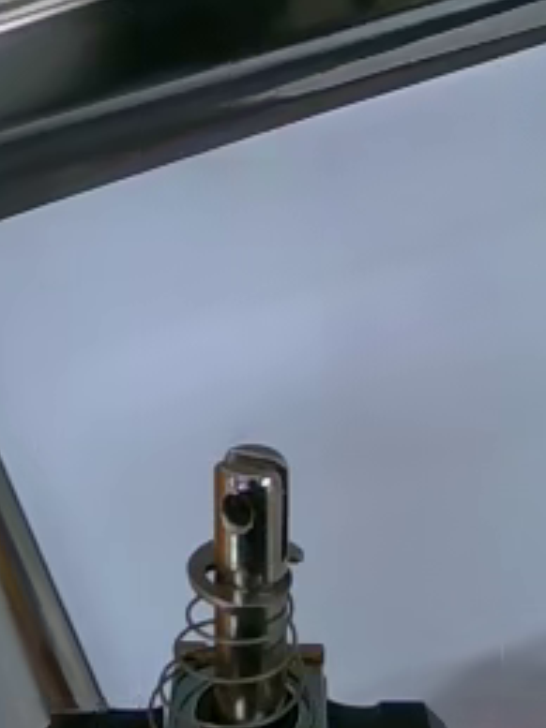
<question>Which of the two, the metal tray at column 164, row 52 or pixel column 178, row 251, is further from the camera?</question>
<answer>Pixel column 178, row 251</answer>
